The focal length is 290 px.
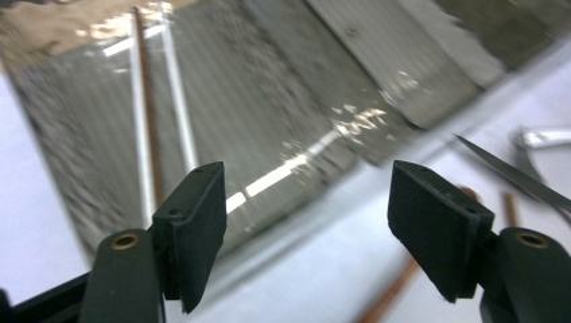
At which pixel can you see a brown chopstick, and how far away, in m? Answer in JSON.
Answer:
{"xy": [151, 127], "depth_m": 0.247}

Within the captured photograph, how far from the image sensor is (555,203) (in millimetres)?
248

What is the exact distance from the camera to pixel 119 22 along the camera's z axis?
282 mm

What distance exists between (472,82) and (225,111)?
0.807ft

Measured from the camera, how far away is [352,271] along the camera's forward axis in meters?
0.225

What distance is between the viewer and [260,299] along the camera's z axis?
0.699 feet

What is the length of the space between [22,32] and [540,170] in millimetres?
468

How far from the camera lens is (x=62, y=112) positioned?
0.738 feet

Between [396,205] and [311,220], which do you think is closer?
[396,205]

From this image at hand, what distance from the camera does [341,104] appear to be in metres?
0.270

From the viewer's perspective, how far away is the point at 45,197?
0.224 metres

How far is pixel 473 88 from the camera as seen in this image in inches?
11.45

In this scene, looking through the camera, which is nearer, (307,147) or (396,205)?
(396,205)

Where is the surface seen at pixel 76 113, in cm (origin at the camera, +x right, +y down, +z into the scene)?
(-17.8, -4.1, 24.6)

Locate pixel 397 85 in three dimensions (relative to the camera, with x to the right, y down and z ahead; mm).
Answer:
(110, -75, 284)

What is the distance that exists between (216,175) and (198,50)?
0.227m

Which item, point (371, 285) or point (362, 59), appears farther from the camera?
point (362, 59)

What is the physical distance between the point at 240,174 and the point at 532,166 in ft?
0.868
